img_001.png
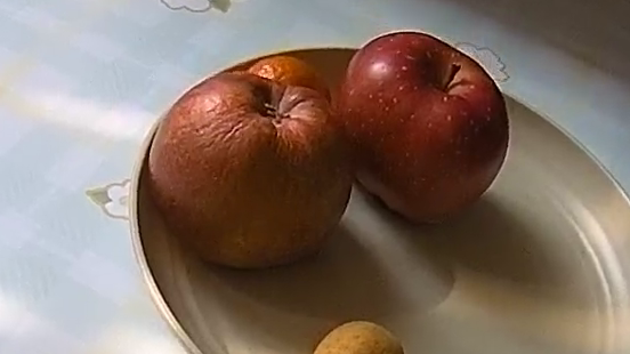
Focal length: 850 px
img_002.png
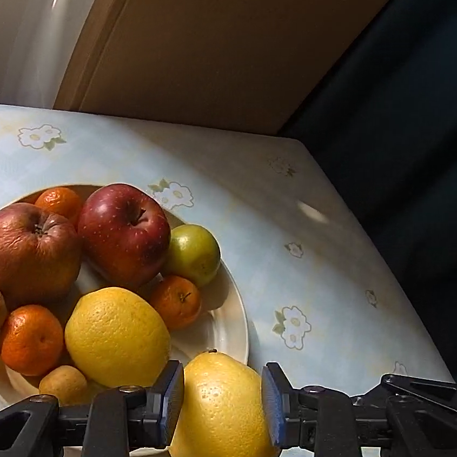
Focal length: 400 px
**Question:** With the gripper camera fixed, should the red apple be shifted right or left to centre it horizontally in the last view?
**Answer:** right

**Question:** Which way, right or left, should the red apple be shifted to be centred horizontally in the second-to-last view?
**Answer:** left

